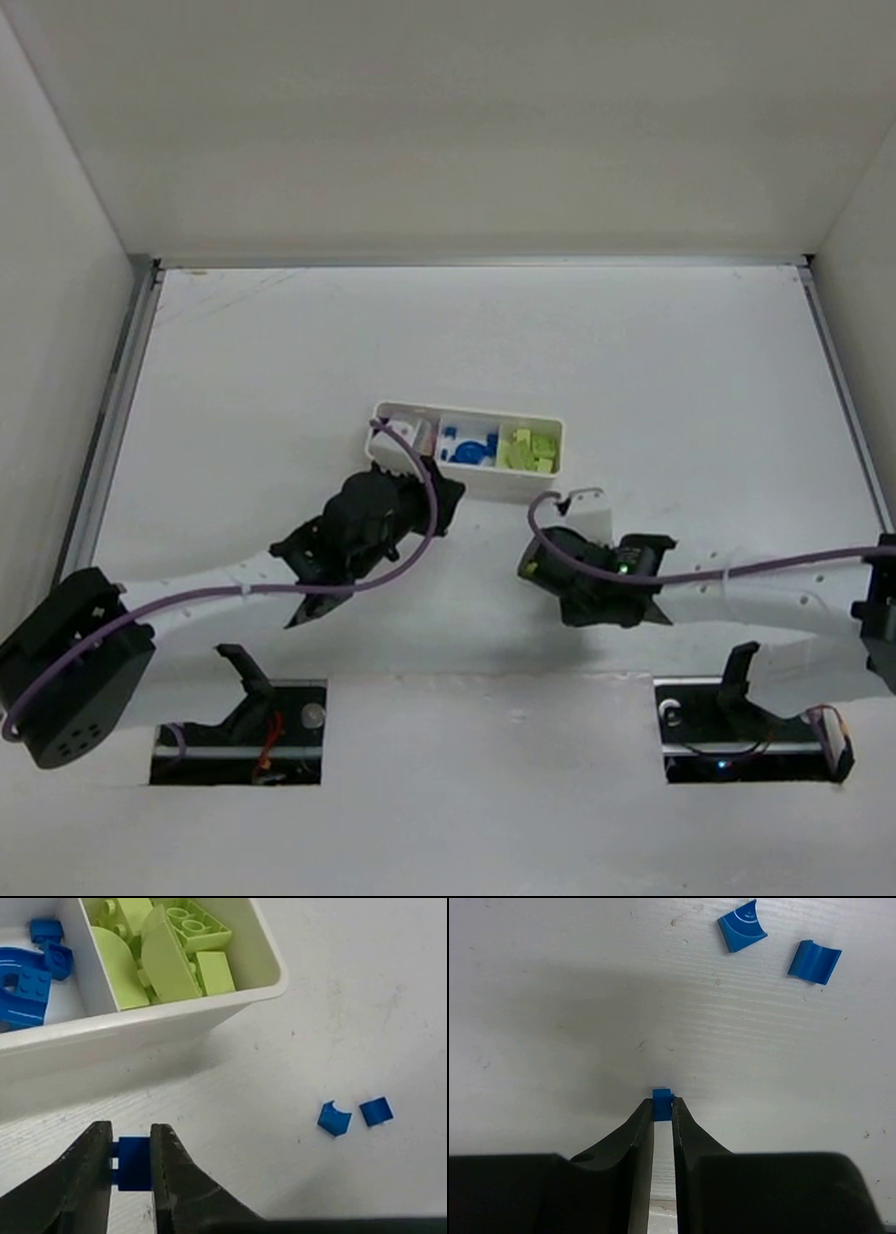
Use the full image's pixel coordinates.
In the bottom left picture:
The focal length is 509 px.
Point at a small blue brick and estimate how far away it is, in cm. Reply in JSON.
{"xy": [133, 1160], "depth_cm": 14.4}
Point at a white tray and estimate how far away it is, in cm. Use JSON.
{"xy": [39, 1039], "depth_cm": 19.8}
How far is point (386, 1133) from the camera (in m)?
0.340
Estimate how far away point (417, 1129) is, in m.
0.352
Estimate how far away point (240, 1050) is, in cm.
31.5
